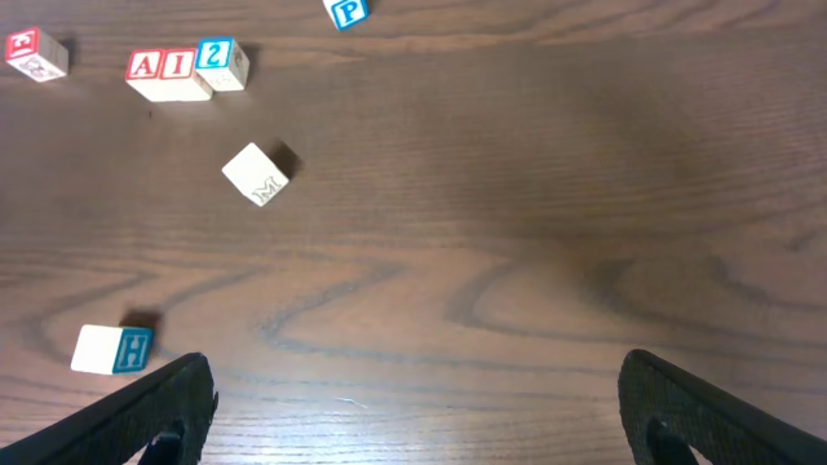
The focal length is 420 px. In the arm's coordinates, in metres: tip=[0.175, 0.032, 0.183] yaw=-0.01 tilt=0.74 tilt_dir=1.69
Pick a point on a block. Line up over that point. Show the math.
Block: at (144, 67)
Where the gripper would land: (444, 369)
Gap right in the image ≈ -0.240 m
Gap up in the image ≈ 0.234 m
Image right, in the arm's axes = (cos(yaw), sin(yaw)) = (cos(-0.01), sin(-0.01)) = (1.000, -0.010)
Image up, in the arm's axes = (-sin(yaw), cos(yaw)) = (0.010, 1.000)
Move = gap right · image right + gap up · image up = -0.240 · (1.000, -0.010) + 0.234 · (0.010, 1.000) = (-0.238, 0.236) m
New position = tip + move = (0.175, 0.032) + (-0.238, 0.236) = (-0.063, 0.268) m
Distance to move = √((-0.238)² + 0.236²) = 0.335 m
Already lined up (within 0.02 m)? 0.335 ≥ 0.02, so no
